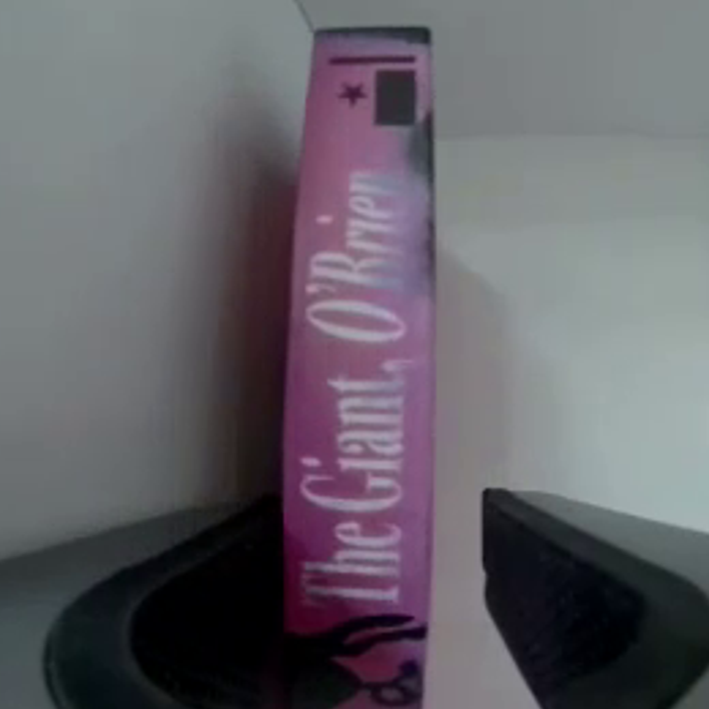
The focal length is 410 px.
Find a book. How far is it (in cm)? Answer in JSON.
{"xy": [361, 440], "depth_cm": 7.8}
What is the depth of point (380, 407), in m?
0.080
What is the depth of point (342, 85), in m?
0.089
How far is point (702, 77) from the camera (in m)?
0.175
